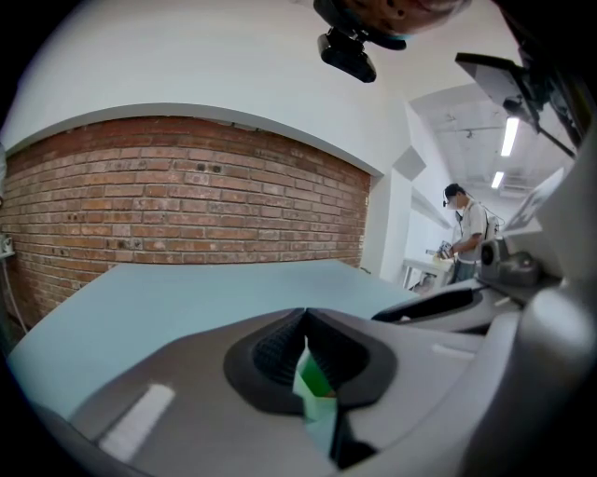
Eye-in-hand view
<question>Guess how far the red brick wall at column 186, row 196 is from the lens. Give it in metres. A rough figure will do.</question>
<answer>Roughly 0.49 metres.</answer>
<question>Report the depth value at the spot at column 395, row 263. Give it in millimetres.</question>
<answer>1039 millimetres or so.</answer>
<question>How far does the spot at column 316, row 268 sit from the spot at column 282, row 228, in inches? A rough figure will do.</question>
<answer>Roughly 11 inches in a straight line.</answer>
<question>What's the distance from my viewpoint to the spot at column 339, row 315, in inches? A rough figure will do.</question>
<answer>4 inches from the camera.</answer>
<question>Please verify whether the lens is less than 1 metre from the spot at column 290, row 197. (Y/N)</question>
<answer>Y.</answer>
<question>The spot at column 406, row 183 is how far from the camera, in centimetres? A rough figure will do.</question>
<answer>About 99 centimetres.</answer>
